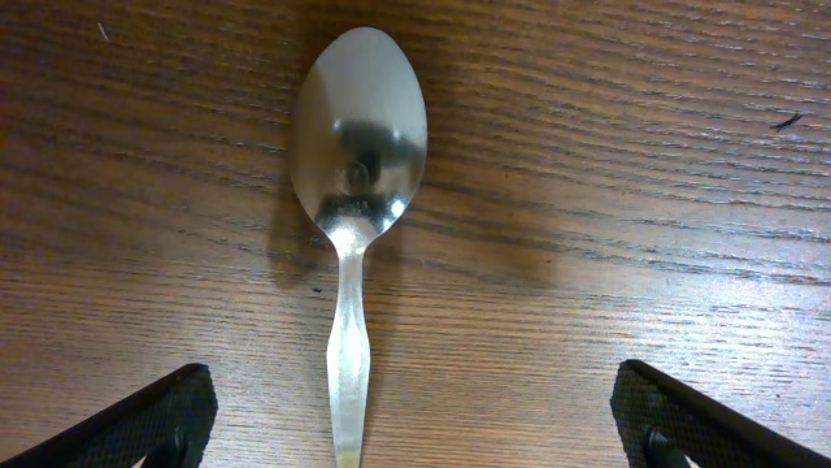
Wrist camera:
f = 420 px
<question>Compute the distance along the gripper's forward axis from the finger tips to the spoon. [centimetres]</question>
<answer>1.1cm</answer>
<question>need to line up on the spoon, how much each way
[centimetres]</question>
<answer>left: 1.0cm, then up: 5.2cm</answer>
